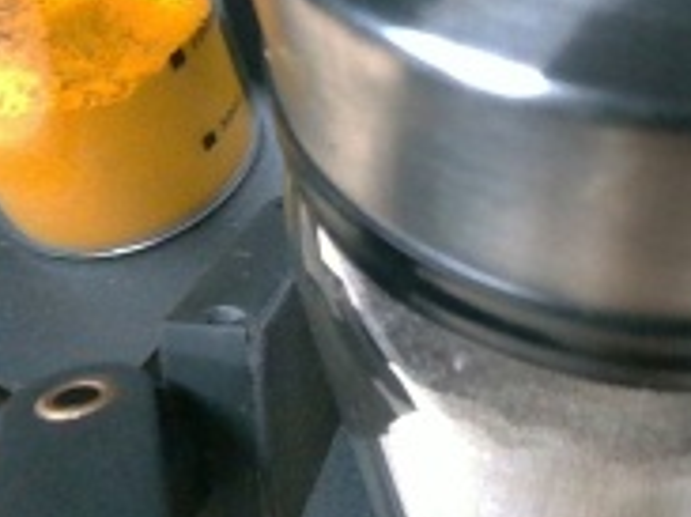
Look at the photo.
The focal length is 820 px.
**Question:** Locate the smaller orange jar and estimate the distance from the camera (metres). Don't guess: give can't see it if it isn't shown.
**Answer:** (84,88), 0.173m

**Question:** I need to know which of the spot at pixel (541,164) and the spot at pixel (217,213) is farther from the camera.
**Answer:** the spot at pixel (217,213)

